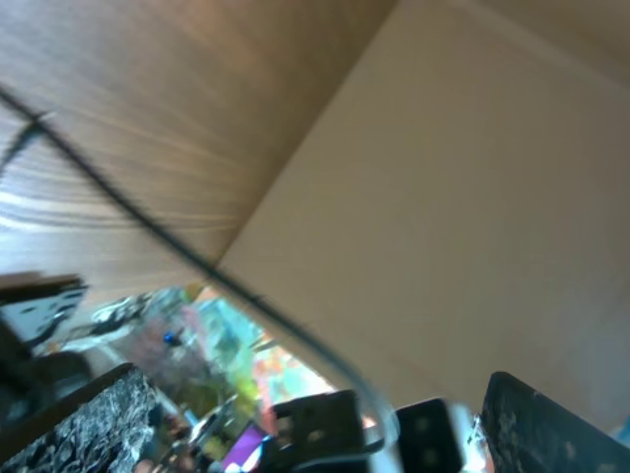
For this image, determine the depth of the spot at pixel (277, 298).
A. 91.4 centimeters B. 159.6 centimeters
A
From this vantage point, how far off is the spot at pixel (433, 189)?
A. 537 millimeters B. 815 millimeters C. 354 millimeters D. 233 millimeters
B
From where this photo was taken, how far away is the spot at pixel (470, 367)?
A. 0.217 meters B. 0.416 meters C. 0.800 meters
C
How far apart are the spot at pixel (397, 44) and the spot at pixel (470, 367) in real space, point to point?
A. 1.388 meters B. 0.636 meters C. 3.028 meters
B
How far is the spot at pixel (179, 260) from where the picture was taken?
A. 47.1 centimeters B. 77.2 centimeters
B
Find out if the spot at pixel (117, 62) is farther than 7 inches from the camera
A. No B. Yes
B
